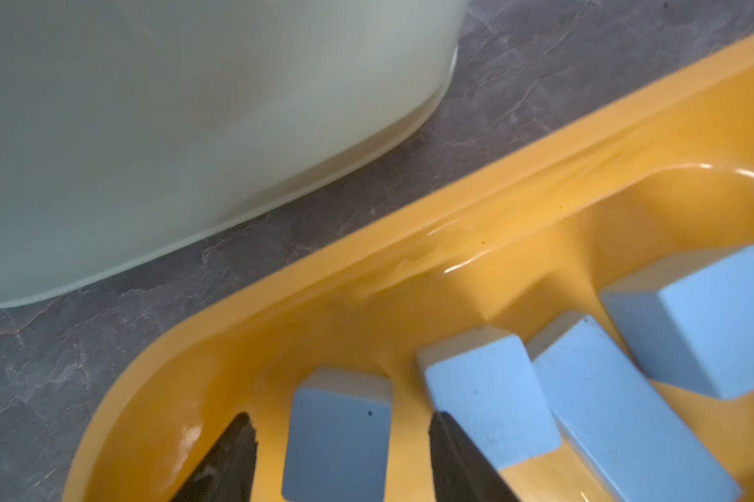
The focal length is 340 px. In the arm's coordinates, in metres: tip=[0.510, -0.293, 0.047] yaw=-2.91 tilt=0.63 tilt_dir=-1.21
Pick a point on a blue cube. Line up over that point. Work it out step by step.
Blue cube: pixel (337, 449)
Going straight down, the gripper lands at: (344, 413)
Error right in the picture ≈ -0.002 m
Error up in the picture ≈ -0.010 m
Picture right, in the arm's axes = (cos(yaw), sin(yaw)) = (cos(-2.91), sin(-2.91)) = (-0.973, -0.230)
Picture up, in the arm's axes = (-sin(yaw), cos(yaw)) = (0.230, -0.973)
Move = error right × picture right + error up × picture up = -0.002 × (-0.973, -0.230) + (-0.010) × (0.230, -0.973) = (0.000, 0.010) m
Target = tip + move = (0.510, -0.293) + (0.000, 0.010) = (0.510, -0.283) m
Distance to move = √(0.000² + 0.010²) = 0.010 m
Already lined up (within 0.02 m)? 0.010 < 0.02, so yes
